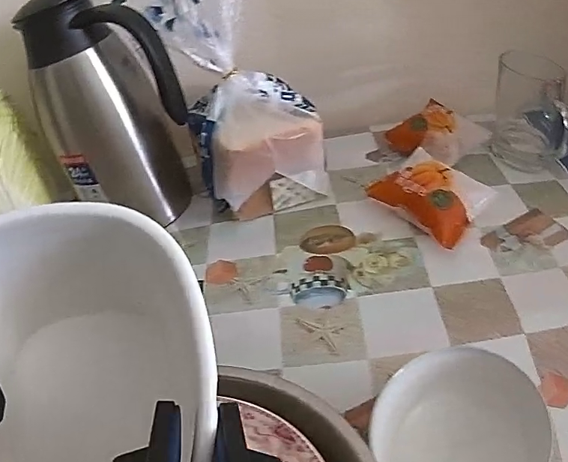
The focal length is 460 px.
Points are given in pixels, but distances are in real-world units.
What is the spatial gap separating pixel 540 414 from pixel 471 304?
137mm

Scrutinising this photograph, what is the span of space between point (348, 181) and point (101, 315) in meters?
0.389

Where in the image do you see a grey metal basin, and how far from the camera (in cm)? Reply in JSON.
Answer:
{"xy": [339, 441], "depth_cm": 23.5}

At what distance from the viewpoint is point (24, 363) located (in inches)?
6.13

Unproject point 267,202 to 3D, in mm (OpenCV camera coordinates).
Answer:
(-16, -29, 470)

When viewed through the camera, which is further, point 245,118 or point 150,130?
point 150,130

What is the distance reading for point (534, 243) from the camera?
15.87 inches

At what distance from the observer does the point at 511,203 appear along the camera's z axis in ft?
1.465

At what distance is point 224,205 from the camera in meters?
0.474

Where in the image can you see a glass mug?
(530, 111)

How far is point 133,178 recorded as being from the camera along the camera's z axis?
456 mm

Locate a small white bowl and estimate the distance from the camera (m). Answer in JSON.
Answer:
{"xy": [458, 437], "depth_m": 0.274}

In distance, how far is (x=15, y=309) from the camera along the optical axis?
149 millimetres

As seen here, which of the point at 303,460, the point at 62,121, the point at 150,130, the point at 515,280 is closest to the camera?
the point at 303,460

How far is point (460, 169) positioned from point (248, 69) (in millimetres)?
273

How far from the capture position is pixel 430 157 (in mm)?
451

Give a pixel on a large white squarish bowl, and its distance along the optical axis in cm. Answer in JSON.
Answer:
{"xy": [61, 358], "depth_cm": 15.7}

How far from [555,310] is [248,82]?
34.1cm

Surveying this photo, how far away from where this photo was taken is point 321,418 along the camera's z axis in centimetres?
24.7

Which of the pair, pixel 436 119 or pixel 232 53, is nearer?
pixel 232 53

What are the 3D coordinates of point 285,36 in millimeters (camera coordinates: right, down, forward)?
(10, -231, 515)
